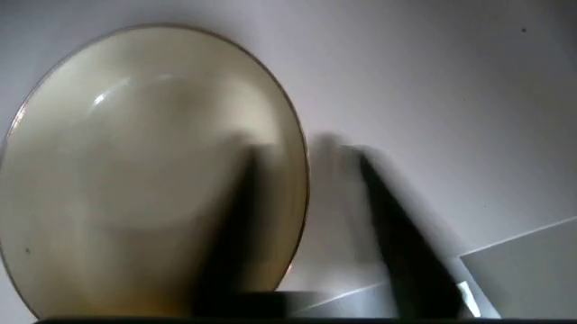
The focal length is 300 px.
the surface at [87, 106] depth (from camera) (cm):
15.9
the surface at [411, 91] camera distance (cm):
15.7
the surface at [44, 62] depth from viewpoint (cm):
19.7
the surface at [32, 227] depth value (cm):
14.7
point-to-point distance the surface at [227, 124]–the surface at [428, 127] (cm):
10.5
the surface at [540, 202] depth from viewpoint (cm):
13.8
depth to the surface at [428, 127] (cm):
15.2
